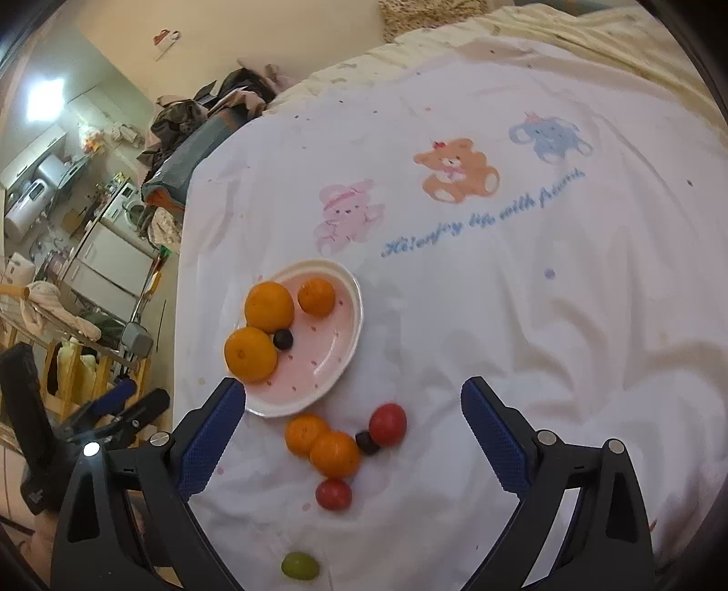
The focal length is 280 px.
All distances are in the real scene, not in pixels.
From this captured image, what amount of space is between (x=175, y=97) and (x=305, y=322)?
1.14 m

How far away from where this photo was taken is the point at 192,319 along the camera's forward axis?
0.38m

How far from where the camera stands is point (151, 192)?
0.45 meters

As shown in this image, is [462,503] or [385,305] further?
[385,305]

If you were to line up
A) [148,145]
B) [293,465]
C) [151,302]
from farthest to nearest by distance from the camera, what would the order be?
[151,302] > [148,145] > [293,465]

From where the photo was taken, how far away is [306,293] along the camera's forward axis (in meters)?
0.31

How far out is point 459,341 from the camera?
0.23 m

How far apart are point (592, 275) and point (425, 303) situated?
0.17 metres

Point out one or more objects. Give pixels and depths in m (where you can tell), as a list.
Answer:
- white cartoon-print cloth [455, 218]: 0.289 m
- green grape [299, 565]
- dark grape [283, 339]: 0.316 m

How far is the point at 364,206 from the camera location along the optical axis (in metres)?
0.37

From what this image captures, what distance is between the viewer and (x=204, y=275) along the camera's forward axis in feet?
1.41

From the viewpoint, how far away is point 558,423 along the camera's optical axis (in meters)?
0.15

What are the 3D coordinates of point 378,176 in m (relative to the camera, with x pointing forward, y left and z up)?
(0.391, -0.039, 0.189)

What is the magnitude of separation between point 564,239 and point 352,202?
0.29 metres

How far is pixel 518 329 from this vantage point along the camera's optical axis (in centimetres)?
20.5

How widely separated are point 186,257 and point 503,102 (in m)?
0.66

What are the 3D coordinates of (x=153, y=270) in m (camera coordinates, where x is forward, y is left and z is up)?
(2.151, 1.881, 0.302)

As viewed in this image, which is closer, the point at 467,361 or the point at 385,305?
the point at 467,361
